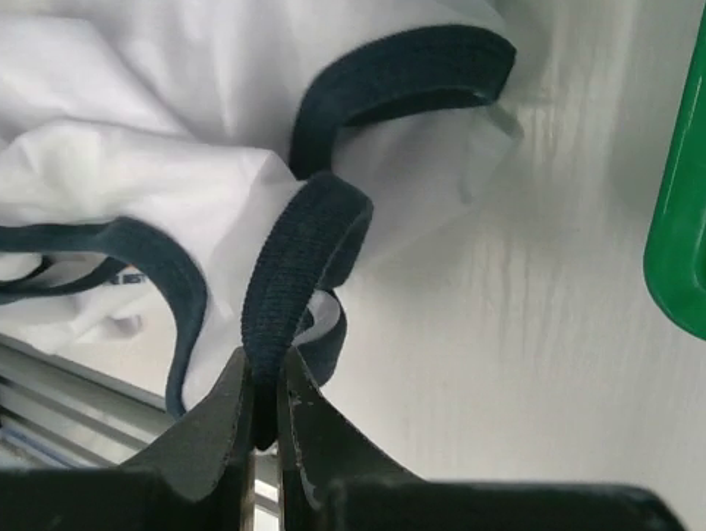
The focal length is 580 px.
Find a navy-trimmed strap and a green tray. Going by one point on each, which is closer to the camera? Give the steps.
Navy-trimmed strap: pixel (428, 68), depth ≈ 15.6 cm
Green tray: pixel (699, 251), depth ≈ 12.3 cm
Comparison: 12.3 < 15.6
Answer: green tray
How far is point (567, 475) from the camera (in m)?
0.220
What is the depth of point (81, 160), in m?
0.205
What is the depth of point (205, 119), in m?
0.188
